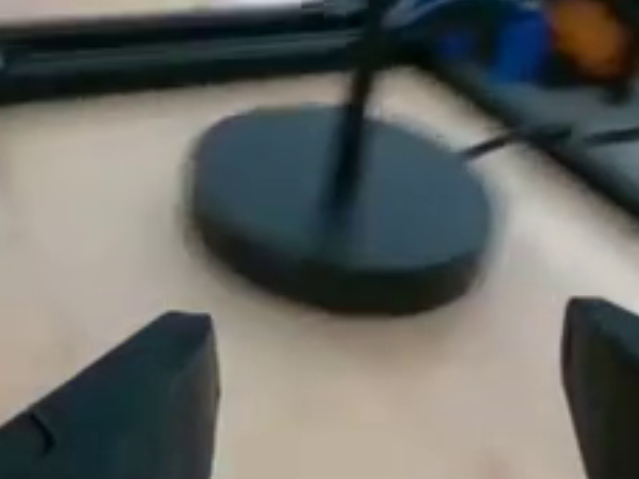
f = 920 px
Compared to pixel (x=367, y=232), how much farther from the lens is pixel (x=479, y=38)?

9.9 inches

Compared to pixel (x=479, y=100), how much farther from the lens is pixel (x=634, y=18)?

81.4 inches

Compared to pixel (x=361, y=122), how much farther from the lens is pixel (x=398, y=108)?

5.8 inches

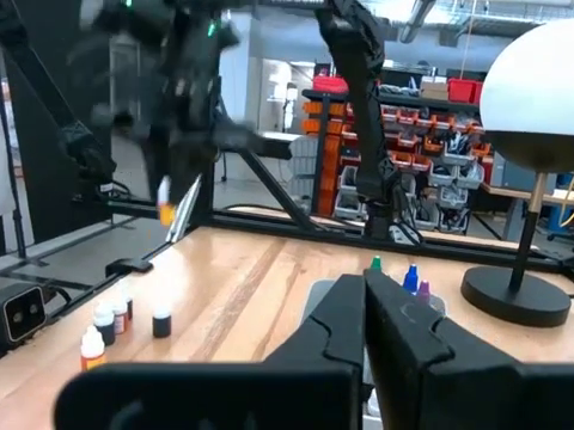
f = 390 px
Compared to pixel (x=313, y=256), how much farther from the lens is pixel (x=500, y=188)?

56.4 inches

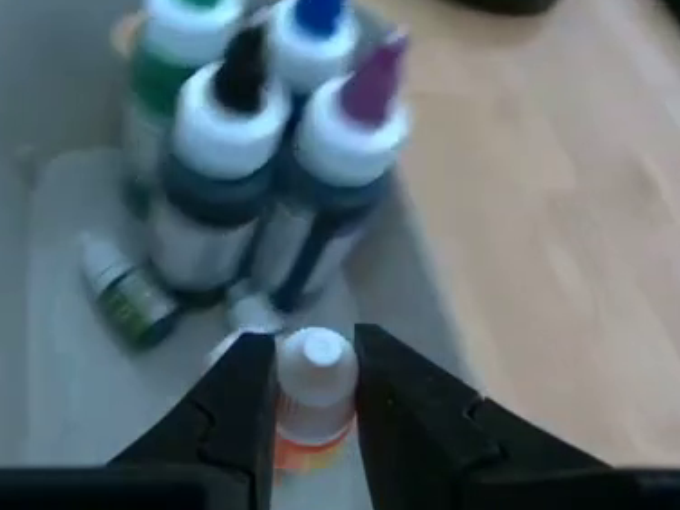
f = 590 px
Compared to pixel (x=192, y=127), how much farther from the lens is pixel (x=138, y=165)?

2.3 inches

